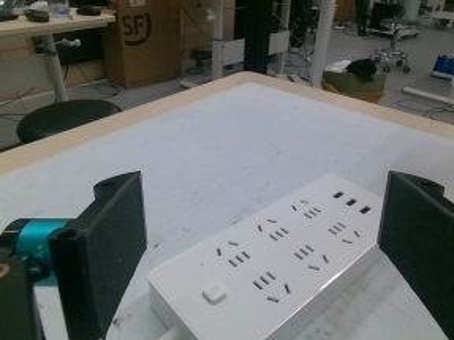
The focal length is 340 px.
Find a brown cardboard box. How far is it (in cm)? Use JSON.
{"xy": [139, 38], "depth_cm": 246.3}
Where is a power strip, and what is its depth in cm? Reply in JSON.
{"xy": [247, 287], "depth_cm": 22.6}
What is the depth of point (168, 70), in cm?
277.3
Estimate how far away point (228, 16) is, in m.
2.367
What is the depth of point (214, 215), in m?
0.331
